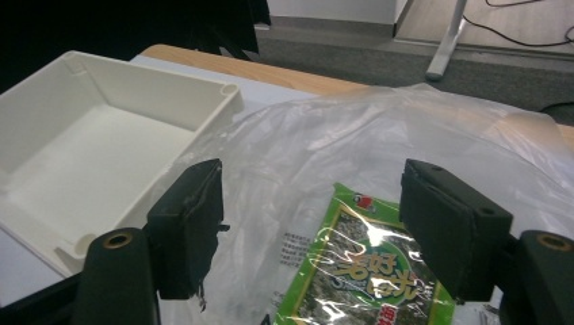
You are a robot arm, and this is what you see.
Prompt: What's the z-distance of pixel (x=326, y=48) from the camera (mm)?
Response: The distance between the lens and pixel (x=326, y=48) is 1618mm.

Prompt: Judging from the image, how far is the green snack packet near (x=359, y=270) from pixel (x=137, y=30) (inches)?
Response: distance from the green snack packet near (x=359, y=270) to pixel (x=137, y=30) is roughly 53.9in

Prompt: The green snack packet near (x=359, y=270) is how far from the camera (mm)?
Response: Seen from the camera, the green snack packet near (x=359, y=270) lies at a depth of 215mm.

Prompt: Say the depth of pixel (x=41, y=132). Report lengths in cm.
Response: From where the picture was taken, pixel (x=41, y=132) is about 38.9cm away.

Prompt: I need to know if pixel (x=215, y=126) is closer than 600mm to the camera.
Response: yes

